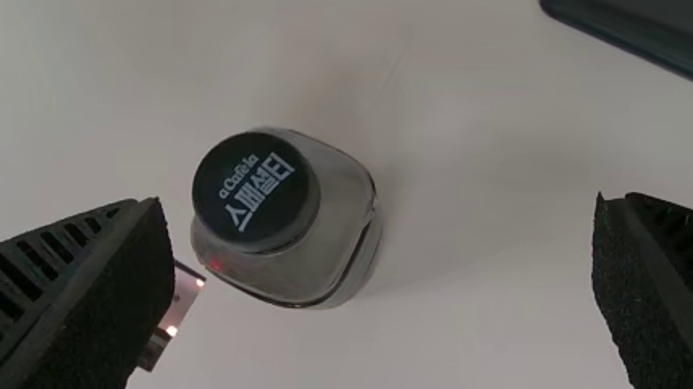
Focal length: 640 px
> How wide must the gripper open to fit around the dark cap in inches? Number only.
1.7
